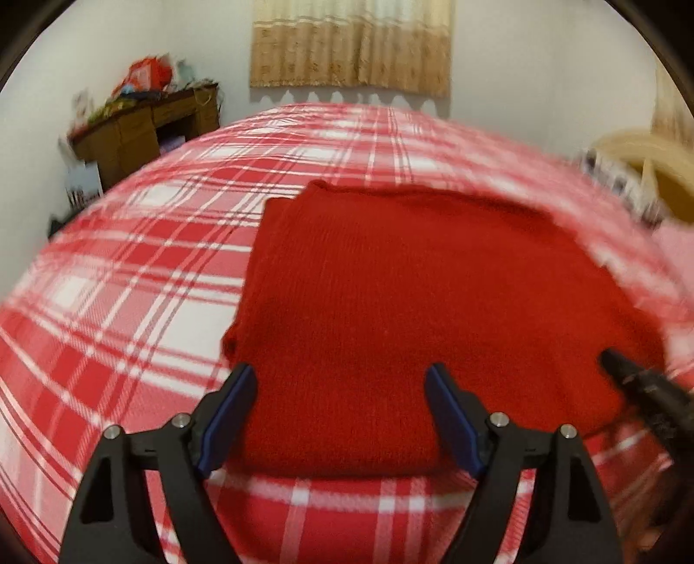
Estimate the camera's range to the red knitted garment near (411, 303). 14.2 centimetres
What is the distance between the camera and the red-and-white plaid bed near (130, 269)? 17.2 centimetres
Given 24 centimetres, is point (146, 342) nearer the camera than that? (yes/no) Yes
Estimate the distance between the camera and point (420, 315). 13.7 centimetres
What is the distance between the camera and point (152, 211)? 23.4 centimetres
Measure the straight-line distance from the red-and-white plaid bed near (130, 269) to the red knitted garment near (411, 303). 22.0 centimetres
I want to know how far point (357, 321) is from the camera. 13.1 centimetres
Does point (394, 503) appear deeper in the image than point (388, 353)? (yes/no) No
